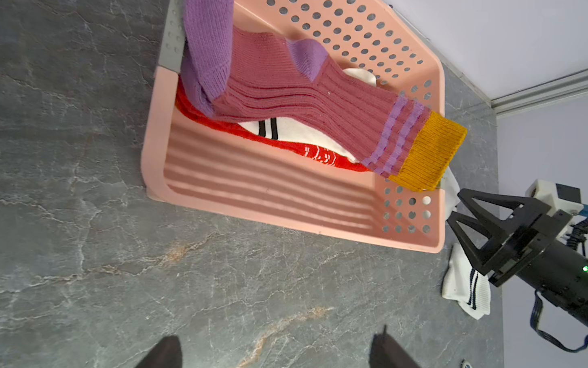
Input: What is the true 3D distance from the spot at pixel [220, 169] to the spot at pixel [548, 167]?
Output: I get 70.1 cm.
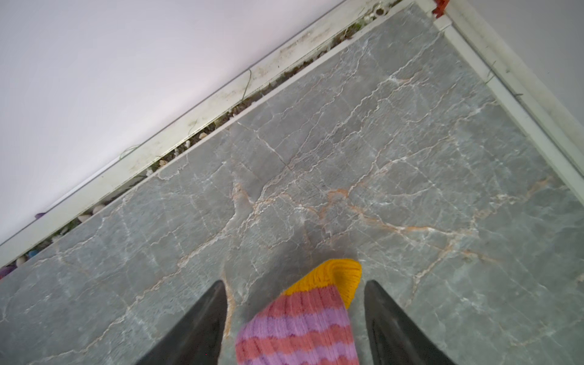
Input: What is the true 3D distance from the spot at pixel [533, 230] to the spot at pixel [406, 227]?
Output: I get 6.9 cm.
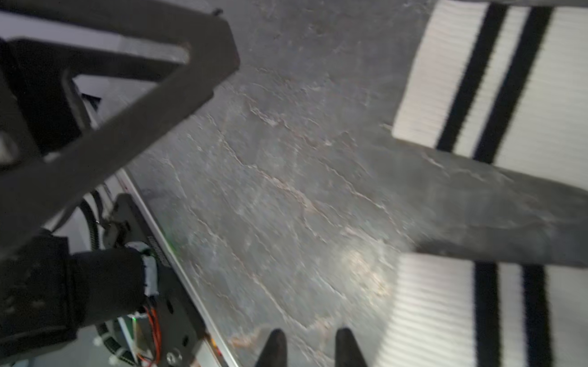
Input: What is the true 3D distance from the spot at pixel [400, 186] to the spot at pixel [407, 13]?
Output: I get 9.2 cm.
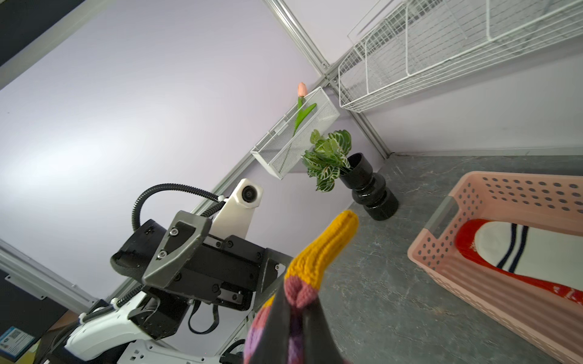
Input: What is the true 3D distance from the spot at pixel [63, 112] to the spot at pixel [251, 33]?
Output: I get 55.6 cm.
